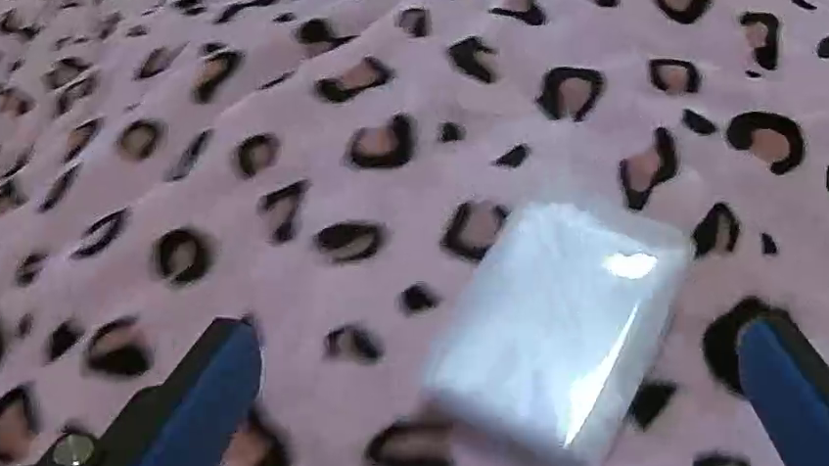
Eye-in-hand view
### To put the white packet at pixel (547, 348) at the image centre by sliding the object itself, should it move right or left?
left

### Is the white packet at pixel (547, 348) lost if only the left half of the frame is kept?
yes

